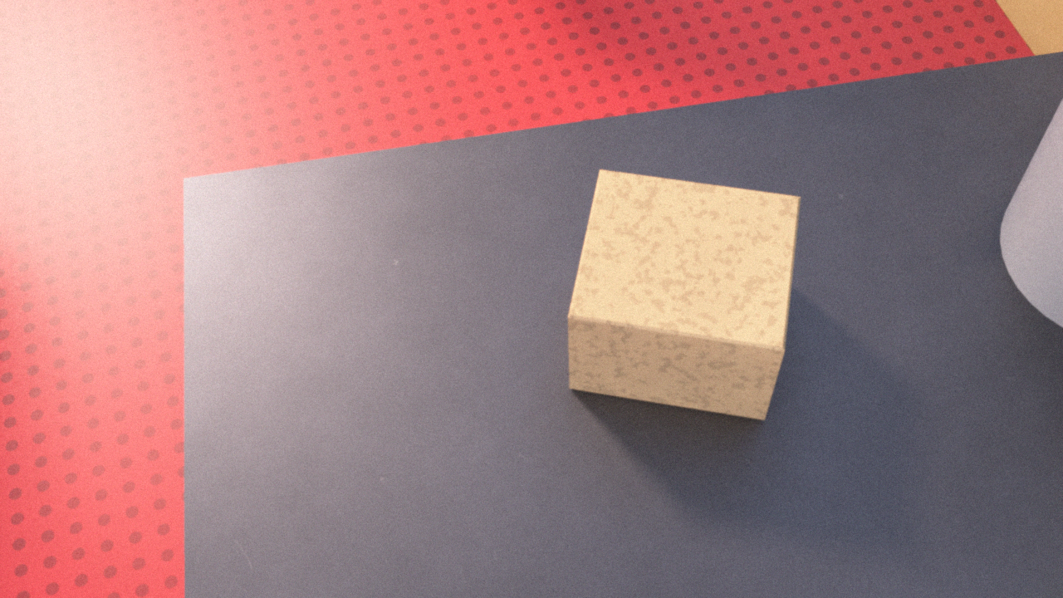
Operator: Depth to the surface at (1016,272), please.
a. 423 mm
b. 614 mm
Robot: a
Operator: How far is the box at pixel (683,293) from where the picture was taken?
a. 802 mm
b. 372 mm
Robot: b
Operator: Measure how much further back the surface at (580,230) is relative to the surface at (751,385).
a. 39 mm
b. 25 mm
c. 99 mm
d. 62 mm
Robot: d
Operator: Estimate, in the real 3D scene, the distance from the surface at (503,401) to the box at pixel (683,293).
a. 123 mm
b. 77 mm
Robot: b
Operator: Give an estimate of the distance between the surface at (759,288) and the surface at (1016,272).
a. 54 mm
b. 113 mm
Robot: b
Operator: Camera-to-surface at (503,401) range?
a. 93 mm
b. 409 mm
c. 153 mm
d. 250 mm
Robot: b
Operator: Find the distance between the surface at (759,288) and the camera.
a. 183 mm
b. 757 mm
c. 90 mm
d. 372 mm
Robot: d
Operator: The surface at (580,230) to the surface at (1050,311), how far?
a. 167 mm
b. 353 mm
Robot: a
